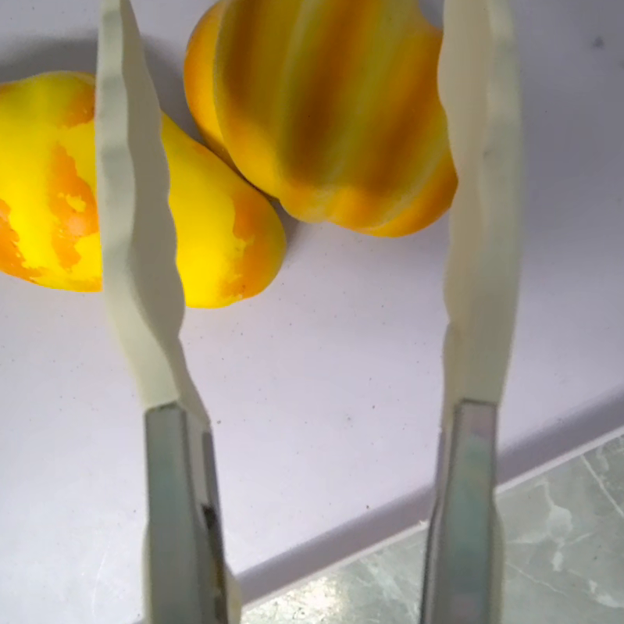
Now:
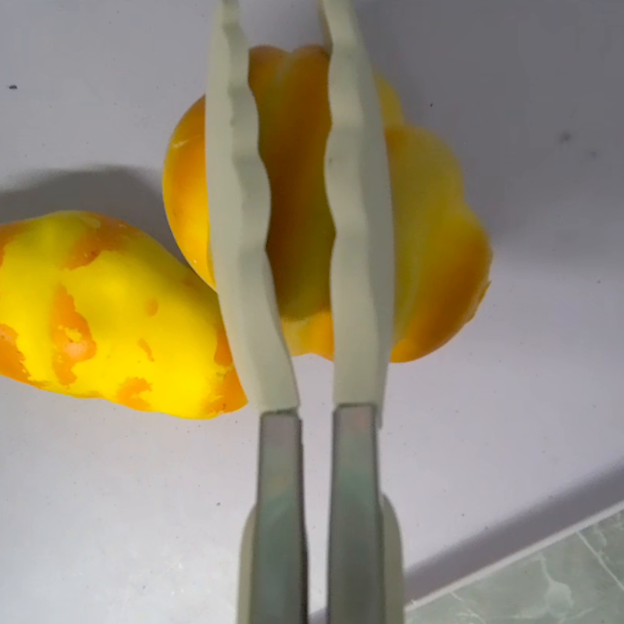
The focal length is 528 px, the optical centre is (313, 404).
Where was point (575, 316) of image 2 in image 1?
[595, 234]
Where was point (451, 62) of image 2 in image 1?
out of view
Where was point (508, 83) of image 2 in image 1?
out of view
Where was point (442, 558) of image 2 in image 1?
hidden
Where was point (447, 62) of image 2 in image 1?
out of view
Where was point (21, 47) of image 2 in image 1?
out of view
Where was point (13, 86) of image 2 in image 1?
out of view
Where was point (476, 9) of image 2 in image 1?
out of view
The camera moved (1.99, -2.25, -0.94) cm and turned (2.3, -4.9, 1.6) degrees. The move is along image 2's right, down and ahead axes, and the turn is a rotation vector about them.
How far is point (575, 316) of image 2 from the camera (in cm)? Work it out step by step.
Same point in image 1: (595, 234)
Lens distortion: small, but non-square pixels can throw off triangulation
Depth by eye ≈ 18.9 cm
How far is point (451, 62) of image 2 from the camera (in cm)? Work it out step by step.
Same point in image 1: out of view, so can't triangulate
Depth by eye ≈ 17.8 cm
